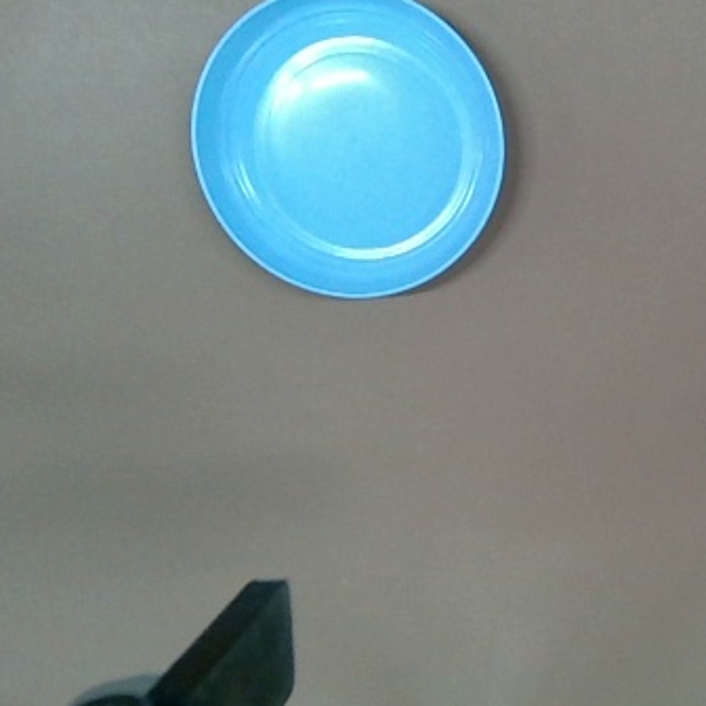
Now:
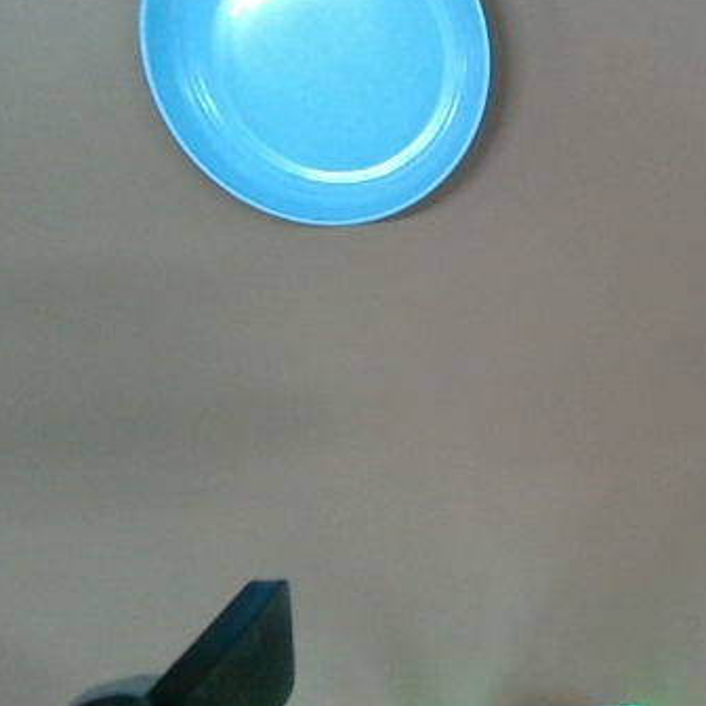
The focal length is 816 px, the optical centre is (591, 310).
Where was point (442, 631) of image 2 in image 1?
[446, 696]
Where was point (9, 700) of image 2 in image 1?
out of view
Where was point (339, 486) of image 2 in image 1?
[351, 548]
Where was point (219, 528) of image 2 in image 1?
[233, 589]
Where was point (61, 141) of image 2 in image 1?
[111, 220]
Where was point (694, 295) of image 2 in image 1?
[690, 365]
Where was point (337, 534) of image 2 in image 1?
[347, 596]
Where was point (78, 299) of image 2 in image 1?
[115, 366]
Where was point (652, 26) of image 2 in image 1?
[650, 121]
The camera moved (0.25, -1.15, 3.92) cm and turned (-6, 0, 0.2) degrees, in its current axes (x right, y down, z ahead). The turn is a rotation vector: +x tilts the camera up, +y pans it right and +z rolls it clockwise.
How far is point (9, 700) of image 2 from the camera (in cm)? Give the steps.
In image 1: out of view, so can't triangulate
Depth by eye ≈ 64.3 cm
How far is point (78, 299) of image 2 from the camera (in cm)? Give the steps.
In image 1: (115, 366)
Lens distortion: small
Corrected for the turn = (115, 366) rotated by (6, 0, -0.2) degrees = (116, 282)
Disparity in x = 116 − 78 = 38 px
Pixels from centre = 116 − 591 = -475 px
Depth = (focal length × move right − pixels from centre × move ahead) / disparity = (816 × 0.25 − (-475) × 3.92) / 38 = (204 − (-1862)) / 38 = 2066 / 38 = 54.4 cm
